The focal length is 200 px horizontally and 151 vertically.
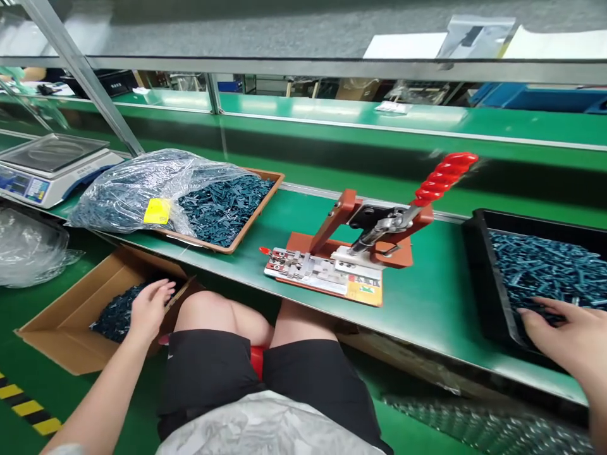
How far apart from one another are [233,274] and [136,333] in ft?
0.74

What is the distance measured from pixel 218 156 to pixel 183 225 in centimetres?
117.1

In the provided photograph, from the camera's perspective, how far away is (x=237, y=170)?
0.55 metres

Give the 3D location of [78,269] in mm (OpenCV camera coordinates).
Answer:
(-1422, 371, 910)

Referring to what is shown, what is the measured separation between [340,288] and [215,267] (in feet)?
0.90

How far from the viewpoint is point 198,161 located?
1.587 feet

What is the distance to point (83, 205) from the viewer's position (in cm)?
35.9

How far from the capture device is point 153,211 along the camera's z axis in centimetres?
38.4

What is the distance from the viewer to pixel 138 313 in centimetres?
30.7

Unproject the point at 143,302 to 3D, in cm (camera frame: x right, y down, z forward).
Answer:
(-31.5, 20.2, 32.1)

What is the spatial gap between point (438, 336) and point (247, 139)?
4.670ft

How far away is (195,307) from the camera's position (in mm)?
476

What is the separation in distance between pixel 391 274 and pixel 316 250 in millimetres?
209

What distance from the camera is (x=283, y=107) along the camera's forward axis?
3.20 m

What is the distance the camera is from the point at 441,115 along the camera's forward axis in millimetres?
1355

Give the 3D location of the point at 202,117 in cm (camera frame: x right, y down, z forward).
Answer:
(-56.2, -83.6, 101.2)

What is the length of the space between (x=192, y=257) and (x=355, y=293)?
1.212ft

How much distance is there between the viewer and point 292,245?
19.09 inches
